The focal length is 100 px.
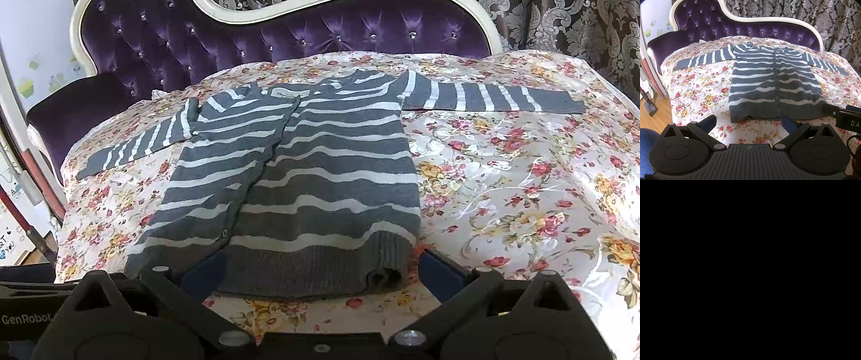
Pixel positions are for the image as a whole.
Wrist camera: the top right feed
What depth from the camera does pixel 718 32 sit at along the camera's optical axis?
692mm

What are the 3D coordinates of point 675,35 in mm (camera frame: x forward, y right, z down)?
(528, -549, -427)

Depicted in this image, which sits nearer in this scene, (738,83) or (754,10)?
(738,83)

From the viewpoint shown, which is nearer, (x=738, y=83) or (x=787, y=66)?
(x=738, y=83)

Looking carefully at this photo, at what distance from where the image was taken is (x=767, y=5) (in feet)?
1.752

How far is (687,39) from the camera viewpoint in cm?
62.6

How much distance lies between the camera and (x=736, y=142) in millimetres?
188

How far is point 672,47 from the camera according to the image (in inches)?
20.69

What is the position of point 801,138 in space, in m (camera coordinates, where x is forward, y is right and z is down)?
(0.071, 0.042, 0.037)

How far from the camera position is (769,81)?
0.992 feet

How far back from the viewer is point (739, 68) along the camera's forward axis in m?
0.357

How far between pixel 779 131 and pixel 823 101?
0.171 m

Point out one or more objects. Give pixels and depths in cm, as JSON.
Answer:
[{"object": "floral bedspread", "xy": [697, 89], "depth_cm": 31.9}, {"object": "purple tufted headboard", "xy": [717, 26], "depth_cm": 66.2}]

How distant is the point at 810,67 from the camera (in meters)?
0.397

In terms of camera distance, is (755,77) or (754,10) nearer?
(755,77)

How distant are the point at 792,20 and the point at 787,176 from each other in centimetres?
81.9

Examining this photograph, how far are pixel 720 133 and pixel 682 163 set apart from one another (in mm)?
171

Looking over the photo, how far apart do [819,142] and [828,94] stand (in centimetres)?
32.3
